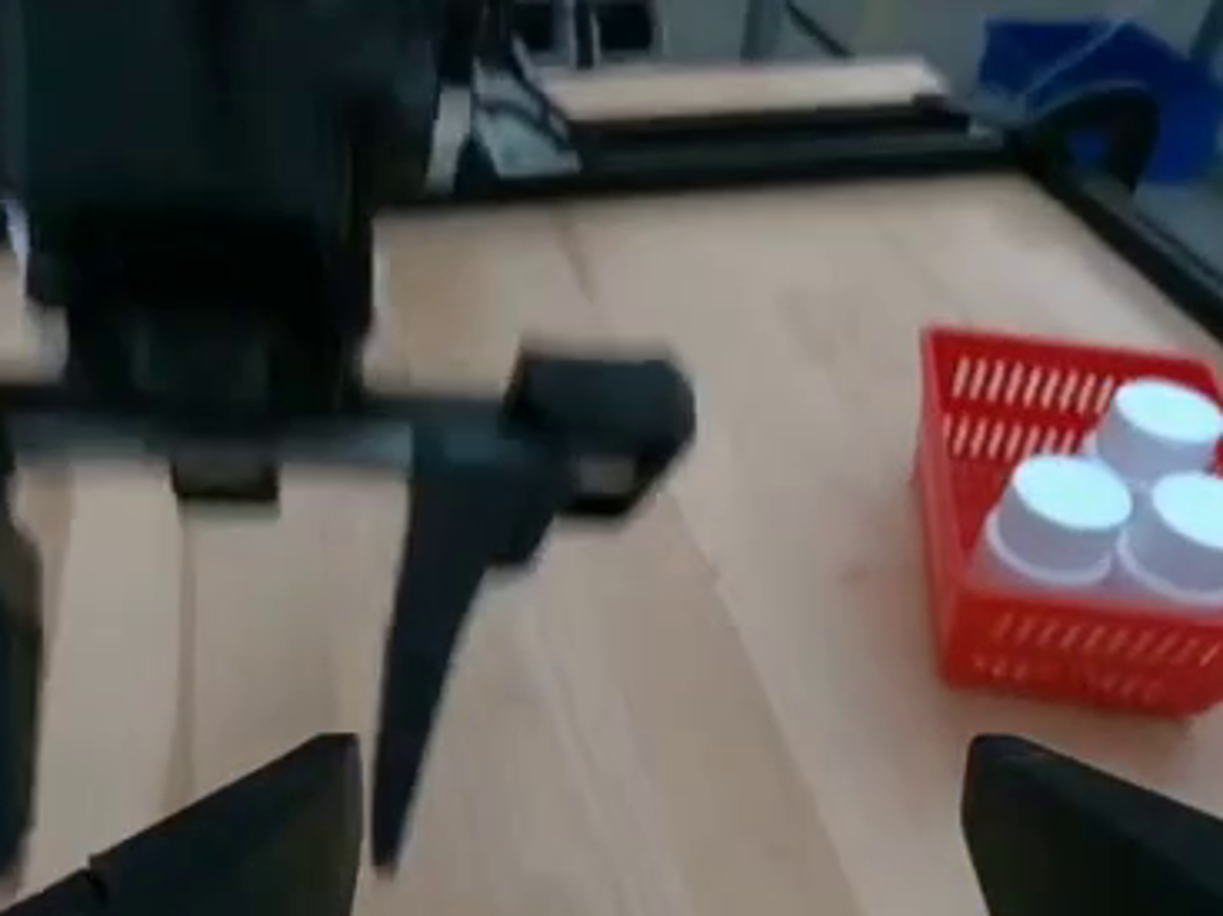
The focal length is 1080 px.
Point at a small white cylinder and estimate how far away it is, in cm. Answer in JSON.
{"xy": [1161, 431], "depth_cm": 35.1}
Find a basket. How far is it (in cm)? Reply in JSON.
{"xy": [1021, 388], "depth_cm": 42.9}
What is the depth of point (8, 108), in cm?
15.0
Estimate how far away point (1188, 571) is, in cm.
32.6
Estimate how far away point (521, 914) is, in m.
0.30
